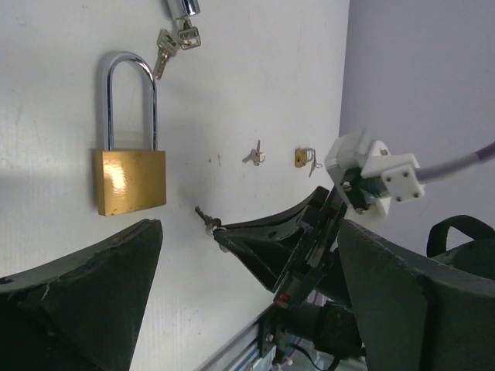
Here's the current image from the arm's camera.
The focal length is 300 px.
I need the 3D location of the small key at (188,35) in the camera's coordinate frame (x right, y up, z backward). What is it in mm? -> -50, 130, -255
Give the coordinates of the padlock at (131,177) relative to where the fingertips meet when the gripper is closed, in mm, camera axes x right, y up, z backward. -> -84, 26, -69
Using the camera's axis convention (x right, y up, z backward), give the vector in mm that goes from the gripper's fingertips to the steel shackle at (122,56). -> -89, 112, -64
